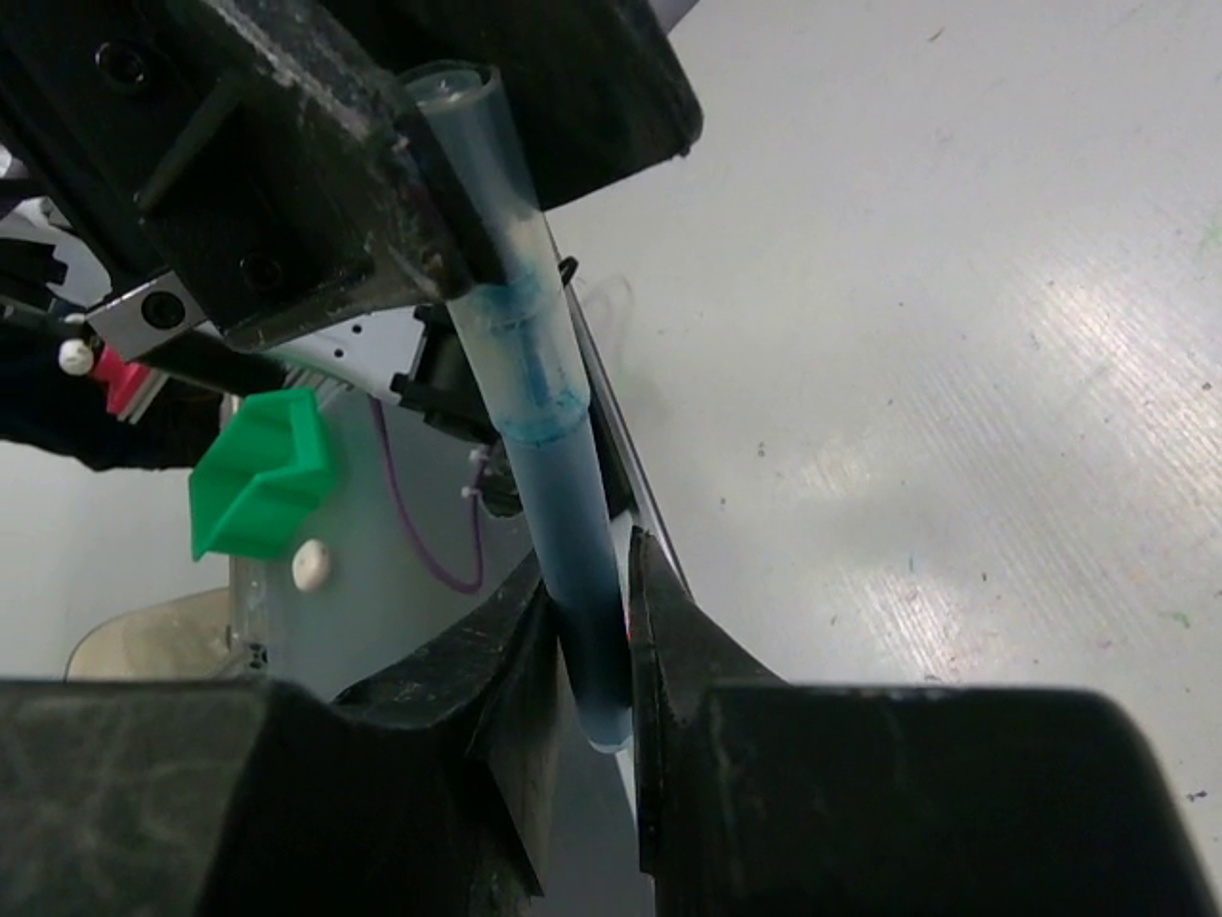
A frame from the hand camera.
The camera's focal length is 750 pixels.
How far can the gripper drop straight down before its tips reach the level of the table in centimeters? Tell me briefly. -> I'd estimate 28.3 cm.
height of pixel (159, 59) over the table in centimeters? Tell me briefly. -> Its height is 37.4 cm.
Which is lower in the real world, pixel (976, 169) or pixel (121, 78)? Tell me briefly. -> Pixel (976, 169) is lower.
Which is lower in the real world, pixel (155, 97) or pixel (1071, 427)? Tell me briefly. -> Pixel (1071, 427) is lower.
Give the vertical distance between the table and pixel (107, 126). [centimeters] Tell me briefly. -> It's 37.6 cm up.
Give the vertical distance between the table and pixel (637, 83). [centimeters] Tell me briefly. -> It's 35.6 cm up.
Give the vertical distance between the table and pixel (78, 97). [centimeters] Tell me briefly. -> Its height is 38.0 cm.
